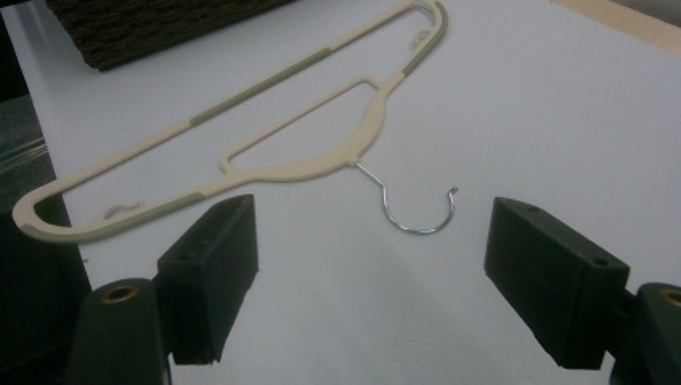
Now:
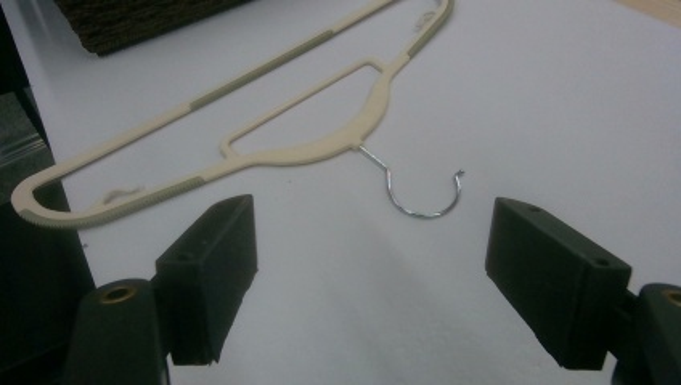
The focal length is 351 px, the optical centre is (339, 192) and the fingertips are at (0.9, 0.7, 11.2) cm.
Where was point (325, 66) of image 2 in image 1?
[322, 83]
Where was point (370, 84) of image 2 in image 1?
[366, 101]
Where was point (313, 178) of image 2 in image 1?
[311, 194]
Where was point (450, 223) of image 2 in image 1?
[444, 238]
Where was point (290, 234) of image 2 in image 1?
[288, 248]
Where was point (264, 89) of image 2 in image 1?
[263, 105]
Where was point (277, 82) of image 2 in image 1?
[275, 99]
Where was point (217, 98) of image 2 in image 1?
[217, 114]
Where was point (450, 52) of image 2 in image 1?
[445, 70]
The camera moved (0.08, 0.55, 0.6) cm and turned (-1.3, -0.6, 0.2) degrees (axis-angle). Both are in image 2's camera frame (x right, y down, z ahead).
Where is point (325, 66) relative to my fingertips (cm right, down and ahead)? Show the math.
In image 1: (322, 83)
Lens distortion: small
With the camera's turn undone = (322, 83) rotated by (1.3, 0.6, -0.2) degrees = (325, 74)
Parallax in y = 74 − 66 = 8 px, too small to triangulate
Depth ≈ 30.8 cm
Right of the camera = (x − centre x) × depth / focal length = (325 − 339) × 30.8 / 351 = -1.2 cm
Down from the camera = (y − centre y) × depth / focal length = (66 − 192) × 30.8 / 351 = -11.1 cm
Offset = (right, down, depth) − fingertips = (-1.2, -11.1, 30.8) − (0.9, 0.7, 11.2) = (-2.1, -11.8, 19.6) cm
If I closed now, would that point be between the fingertips? no
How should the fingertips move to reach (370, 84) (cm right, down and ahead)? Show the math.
In image 1: (366, 101)
Lens distortion: small
With the camera's turn undone = (366, 101) rotated by (1.3, 0.6, -0.2) degrees = (370, 92)
Parallax in y = 92 − 84 = 8 px, too small to triangulate
Depth ≈ 29.2 cm
Right of the camera = (x − centre x) × depth / focal length = (370 − 339) × 29.2 / 351 = 2.6 cm
Down from the camera = (y − centre y) × depth / focal length = (84 − 192) × 29.2 / 351 = -9.0 cm
Offset = (right, down, depth) − fingertips = (2.6, -9.0, 29.2) − (0.9, 0.7, 11.2) = (1.7, -9.7, 18.0) cm
If I closed now, would that point be between the fingertips? no
